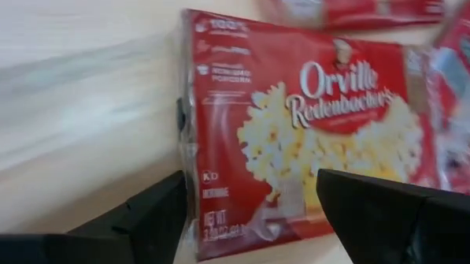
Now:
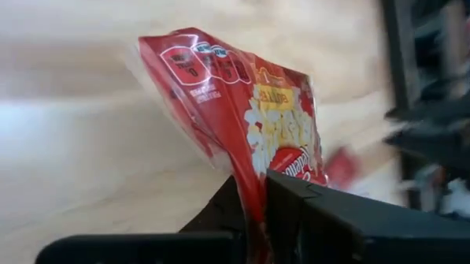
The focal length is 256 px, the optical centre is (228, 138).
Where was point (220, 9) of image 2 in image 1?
out of view
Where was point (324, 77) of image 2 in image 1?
out of view
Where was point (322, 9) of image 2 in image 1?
out of view
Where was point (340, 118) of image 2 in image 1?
out of view
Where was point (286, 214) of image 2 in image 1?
on the gripper
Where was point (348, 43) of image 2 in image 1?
out of view
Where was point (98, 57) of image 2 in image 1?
out of view
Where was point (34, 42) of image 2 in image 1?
out of view
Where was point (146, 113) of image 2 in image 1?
out of view
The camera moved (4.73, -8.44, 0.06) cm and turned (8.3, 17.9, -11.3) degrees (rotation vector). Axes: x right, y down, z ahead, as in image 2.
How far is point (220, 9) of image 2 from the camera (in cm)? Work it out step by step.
In image 1: out of view, so can't triangulate
Depth ≈ 21.8 cm
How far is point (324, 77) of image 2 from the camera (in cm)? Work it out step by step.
In image 1: out of view, so can't triangulate
Depth ≈ 35.9 cm
